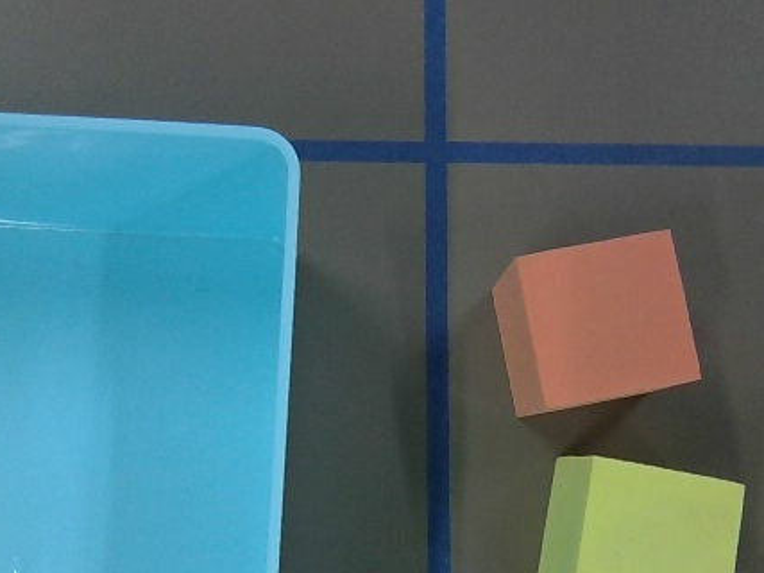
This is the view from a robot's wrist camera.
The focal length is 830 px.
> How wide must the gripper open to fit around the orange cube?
76 millimeters
